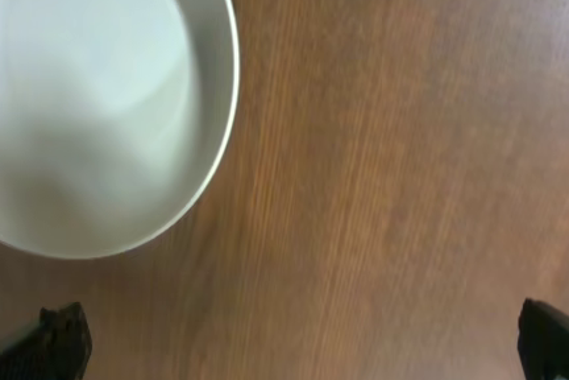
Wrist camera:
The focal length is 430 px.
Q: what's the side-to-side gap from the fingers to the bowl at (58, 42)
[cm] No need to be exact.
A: left by 14 centimetres
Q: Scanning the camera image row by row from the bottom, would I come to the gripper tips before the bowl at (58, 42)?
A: yes
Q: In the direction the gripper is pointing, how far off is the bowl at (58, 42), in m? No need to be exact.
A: approx. 0.18 metres
